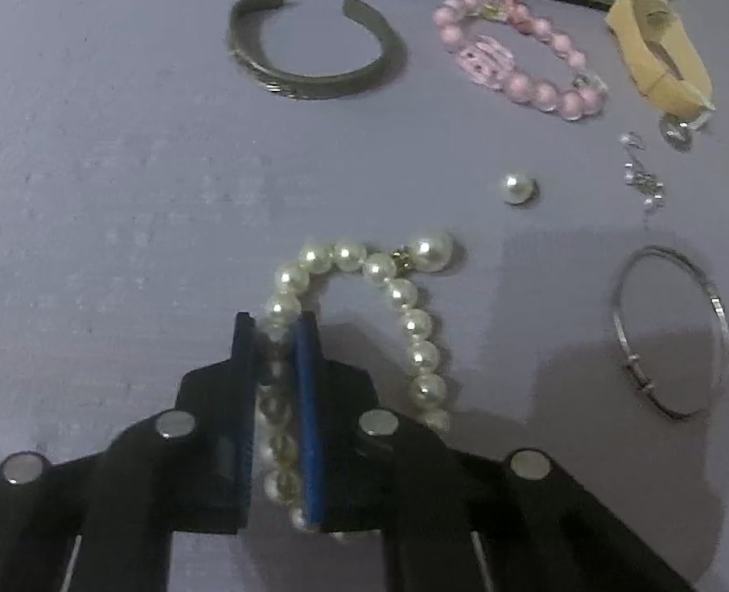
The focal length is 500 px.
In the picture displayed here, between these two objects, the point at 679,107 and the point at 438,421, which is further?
the point at 679,107

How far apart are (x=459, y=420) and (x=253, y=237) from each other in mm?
81

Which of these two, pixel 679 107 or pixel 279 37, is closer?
pixel 279 37

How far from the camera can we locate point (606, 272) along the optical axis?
6.69 inches

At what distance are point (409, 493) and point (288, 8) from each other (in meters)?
0.200

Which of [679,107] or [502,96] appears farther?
[679,107]

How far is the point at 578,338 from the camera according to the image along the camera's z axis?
0.514 ft

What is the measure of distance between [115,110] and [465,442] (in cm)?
15.9

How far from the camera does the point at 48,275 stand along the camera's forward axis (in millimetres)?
123

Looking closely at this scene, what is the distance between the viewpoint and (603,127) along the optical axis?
0.205 metres

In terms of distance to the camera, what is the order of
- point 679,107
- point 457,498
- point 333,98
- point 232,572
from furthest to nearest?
1. point 679,107
2. point 333,98
3. point 232,572
4. point 457,498

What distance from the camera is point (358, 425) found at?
0.086m

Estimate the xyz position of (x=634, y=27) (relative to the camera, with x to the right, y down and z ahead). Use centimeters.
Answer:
(15.9, -13.7, 21.7)

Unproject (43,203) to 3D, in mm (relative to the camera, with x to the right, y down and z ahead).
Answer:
(-101, -27, 131)

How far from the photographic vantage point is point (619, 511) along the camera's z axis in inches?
5.36

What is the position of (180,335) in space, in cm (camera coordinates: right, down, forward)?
(-4.9, 1.2, 12.8)

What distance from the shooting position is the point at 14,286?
4.67 inches

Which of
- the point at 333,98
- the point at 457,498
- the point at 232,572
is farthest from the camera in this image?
the point at 333,98

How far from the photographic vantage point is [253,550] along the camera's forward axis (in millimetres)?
111

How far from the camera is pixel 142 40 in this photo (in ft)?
0.542

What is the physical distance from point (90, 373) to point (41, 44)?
145mm

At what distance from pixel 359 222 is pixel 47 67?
0.455ft

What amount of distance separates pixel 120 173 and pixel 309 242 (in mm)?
66
